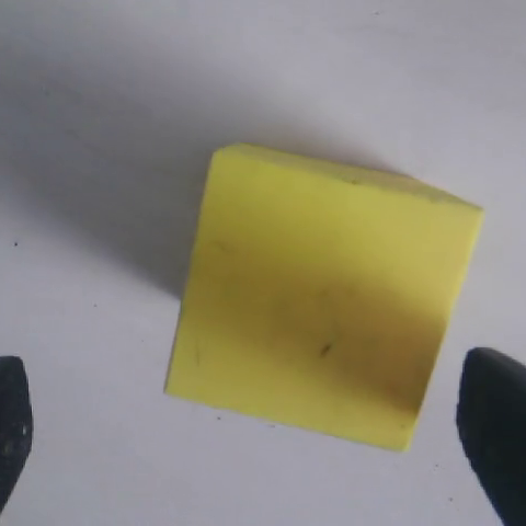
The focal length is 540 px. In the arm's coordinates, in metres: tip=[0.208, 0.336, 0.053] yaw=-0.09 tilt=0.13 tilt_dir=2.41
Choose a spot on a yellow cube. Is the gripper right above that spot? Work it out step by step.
Yellow cube: at (326, 274)
Where the gripper would land: (247, 379)
Offset right in the picture: about 0.017 m
Offset up in the picture: about 0.026 m
Picture right, in the arm's axes = (cos(yaw), sin(yaw)) = (cos(-0.09), sin(-0.09)) = (0.996, -0.090)
Picture up, in the arm's axes = (-sin(yaw), cos(yaw)) = (0.090, 0.996)
Move = offset right * picture right + offset up * picture up = 0.017 * (0.996, -0.090) + 0.026 * (0.090, 0.996) = (0.019, 0.024) m
New position = tip + move = (0.208, 0.336) + (0.019, 0.024) = (0.227, 0.360) m
Distance to move = sqrt(0.019^2 + 0.024^2) = 0.031 m
Lined up (within 0.02 m)? 0.031 >= 0.02, so no
